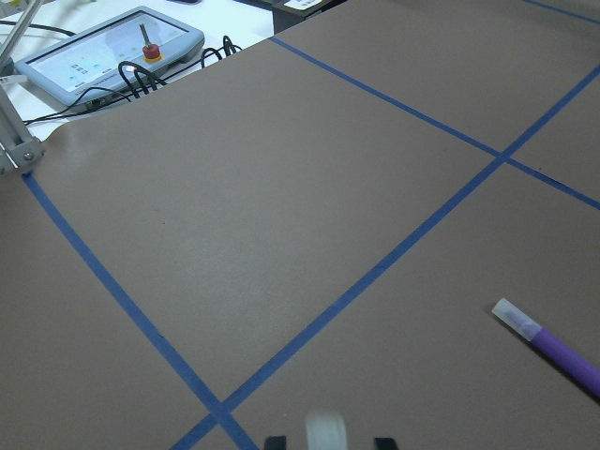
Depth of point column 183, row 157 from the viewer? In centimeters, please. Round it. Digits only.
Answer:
50
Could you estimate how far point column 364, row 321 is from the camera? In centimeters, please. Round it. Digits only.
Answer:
36
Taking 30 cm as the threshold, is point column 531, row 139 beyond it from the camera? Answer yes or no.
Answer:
yes
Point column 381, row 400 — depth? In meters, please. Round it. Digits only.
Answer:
0.32
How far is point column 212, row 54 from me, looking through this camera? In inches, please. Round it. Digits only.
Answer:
30
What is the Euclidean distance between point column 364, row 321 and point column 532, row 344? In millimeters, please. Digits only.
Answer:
132
